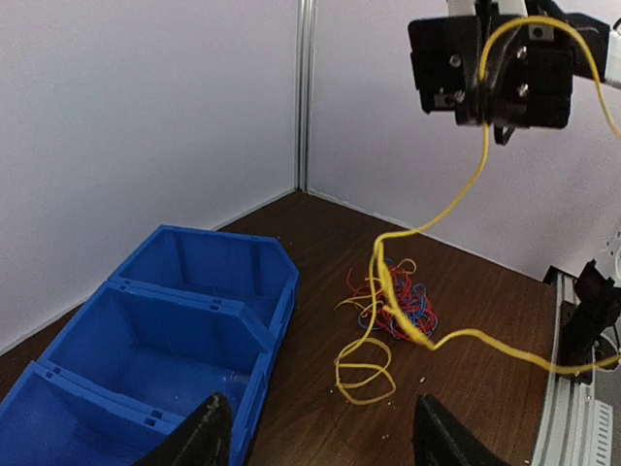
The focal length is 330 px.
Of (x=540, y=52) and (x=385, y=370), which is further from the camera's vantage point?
(x=385, y=370)

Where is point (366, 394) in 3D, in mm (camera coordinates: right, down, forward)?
(60, 193, 383)

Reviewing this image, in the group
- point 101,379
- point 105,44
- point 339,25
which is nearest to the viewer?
point 101,379

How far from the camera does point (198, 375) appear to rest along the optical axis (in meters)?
0.390

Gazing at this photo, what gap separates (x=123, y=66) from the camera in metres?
0.430

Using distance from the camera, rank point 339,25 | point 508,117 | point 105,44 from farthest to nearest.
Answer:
point 339,25
point 105,44
point 508,117

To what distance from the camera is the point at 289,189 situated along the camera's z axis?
0.927 m

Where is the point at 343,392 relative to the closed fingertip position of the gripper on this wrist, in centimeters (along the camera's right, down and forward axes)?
(3.1, 13.7, 29.2)

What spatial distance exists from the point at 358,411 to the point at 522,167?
56.2cm

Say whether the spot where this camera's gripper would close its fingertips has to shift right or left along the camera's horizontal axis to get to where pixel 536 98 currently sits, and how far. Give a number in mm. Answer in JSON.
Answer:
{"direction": "right", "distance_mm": 120}

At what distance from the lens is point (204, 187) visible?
68.1cm

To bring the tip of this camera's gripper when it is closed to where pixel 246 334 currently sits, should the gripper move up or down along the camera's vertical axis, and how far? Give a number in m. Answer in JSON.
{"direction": "down", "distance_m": 0.051}

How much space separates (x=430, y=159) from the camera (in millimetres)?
697

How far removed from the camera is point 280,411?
359mm

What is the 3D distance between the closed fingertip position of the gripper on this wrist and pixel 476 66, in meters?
0.144

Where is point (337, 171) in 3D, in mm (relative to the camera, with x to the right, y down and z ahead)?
(49, -192, 866)

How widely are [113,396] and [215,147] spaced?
0.554m

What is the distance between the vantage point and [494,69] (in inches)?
4.22

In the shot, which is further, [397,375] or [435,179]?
[435,179]

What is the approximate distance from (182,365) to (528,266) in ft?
2.366

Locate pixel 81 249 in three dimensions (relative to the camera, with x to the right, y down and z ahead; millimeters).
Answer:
(-428, 13, 483)

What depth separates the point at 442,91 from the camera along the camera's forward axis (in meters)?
0.174

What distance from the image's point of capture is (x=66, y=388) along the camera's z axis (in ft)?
0.751

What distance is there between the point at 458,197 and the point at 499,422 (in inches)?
17.67

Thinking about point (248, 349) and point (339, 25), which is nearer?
point (248, 349)

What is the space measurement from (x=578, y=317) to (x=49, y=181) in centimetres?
88.9

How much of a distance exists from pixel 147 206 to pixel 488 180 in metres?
0.707
